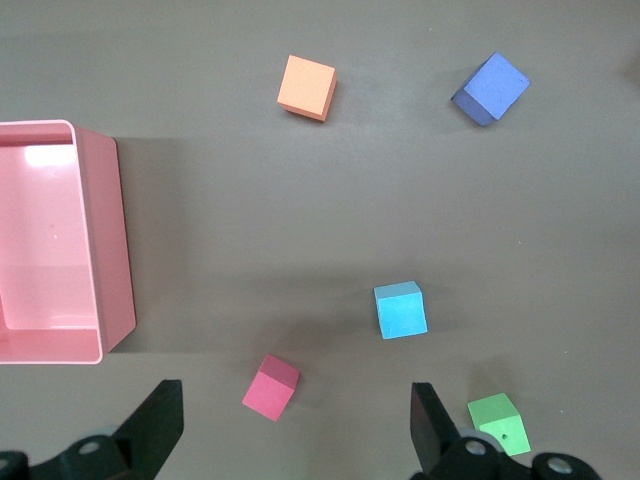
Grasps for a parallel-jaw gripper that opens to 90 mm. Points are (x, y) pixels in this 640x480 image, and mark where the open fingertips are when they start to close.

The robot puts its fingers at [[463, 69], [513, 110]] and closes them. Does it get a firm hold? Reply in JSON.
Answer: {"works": true}

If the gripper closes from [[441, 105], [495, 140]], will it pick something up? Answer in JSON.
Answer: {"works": false, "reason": "slips"}

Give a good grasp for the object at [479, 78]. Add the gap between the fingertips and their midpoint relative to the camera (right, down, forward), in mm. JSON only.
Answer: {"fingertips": [[465, 70], [510, 112]], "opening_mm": 81, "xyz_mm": [217, -201, 506]}

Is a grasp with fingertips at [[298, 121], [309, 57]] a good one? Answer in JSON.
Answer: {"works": true}

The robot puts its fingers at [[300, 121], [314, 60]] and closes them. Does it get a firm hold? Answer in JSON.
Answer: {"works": true}

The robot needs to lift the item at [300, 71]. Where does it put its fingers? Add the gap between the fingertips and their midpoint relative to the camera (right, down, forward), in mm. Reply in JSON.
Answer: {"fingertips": [[279, 82], [336, 100]], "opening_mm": 81, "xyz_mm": [-20, -204, 516]}

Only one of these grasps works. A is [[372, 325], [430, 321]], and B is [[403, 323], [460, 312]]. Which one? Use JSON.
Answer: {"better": "A", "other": "finger_hits_object"}

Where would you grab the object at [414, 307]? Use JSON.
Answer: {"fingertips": [[370, 312], [427, 304]]}

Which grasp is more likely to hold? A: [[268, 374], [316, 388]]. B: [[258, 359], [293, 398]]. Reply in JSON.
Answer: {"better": "B", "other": "finger_hits_object"}

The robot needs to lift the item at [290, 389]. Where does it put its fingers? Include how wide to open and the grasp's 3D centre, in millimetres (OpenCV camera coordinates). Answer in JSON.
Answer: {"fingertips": [[249, 372], [294, 397]], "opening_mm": 78, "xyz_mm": [-78, 215, 591]}

